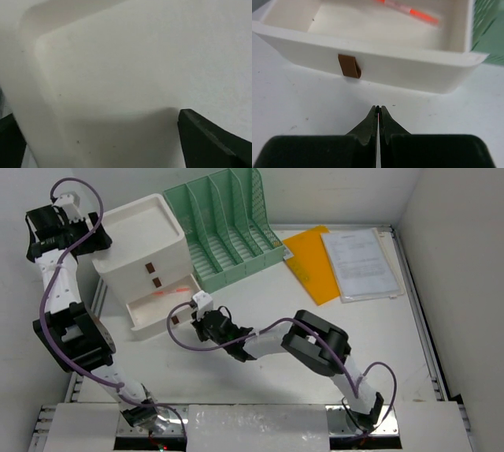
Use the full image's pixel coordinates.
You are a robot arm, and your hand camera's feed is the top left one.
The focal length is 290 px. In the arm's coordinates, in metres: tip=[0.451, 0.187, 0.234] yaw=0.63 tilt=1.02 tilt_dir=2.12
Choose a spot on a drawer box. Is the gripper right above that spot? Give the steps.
Drawer box: at (207, 29)
Going straight down, the gripper lands at: (101, 116)
Gap right in the picture ~ 0.057 m
Gap up in the picture ~ 0.045 m
Picture right, in the arm's axes = (cos(yaw), sin(yaw)) = (cos(0.63), sin(0.63)) = (0.808, 0.589)
Picture up, in the arm's axes = (-sin(yaw), cos(yaw)) = (-0.589, 0.808)
Move = gap right * picture right + gap up * picture up = 0.057 * (0.808, 0.589) + 0.045 * (-0.589, 0.808) = (0.020, 0.070) m
Target = tip + move = (0.451, 0.187) + (0.020, 0.070) = (0.471, 0.257) m
Length of the move = sqrt(0.020**2 + 0.070**2) = 0.073 m
Lined up (within 0.02 m)? 0.073 >= 0.02, so no
